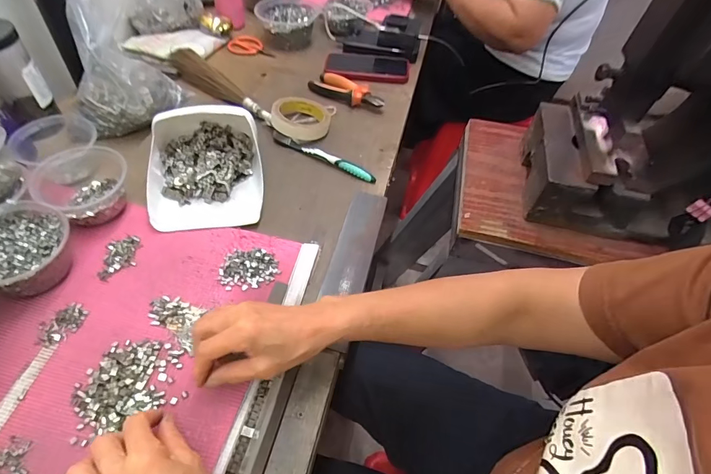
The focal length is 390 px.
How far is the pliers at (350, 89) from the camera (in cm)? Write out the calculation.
Edges: (310, 80), (383, 107)
Physical size across the view ≈ 14.6 cm
Apparent size = √((383 - 310)² + (107 - 80)²) = 78 px
Distance = focal length · physical size / apparent size = 390 · 14.6 / 78 = 73.0 cm
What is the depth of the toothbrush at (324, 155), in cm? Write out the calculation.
Edges: (272, 134), (376, 180)
Physical size across the view ≈ 17.9 cm
Apparent size = √((376 - 272)² + (180 - 134)²) = 114 px
Distance = focal length · physical size / apparent size = 390 · 17.9 / 114 = 61.2 cm
